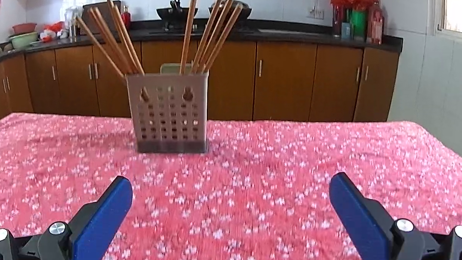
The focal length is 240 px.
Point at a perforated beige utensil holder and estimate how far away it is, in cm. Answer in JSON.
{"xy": [168, 103], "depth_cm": 36.7}
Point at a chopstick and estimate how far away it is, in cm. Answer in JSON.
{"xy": [203, 39], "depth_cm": 31.4}
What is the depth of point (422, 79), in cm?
126.0
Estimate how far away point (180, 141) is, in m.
0.397
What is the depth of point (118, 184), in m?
0.098
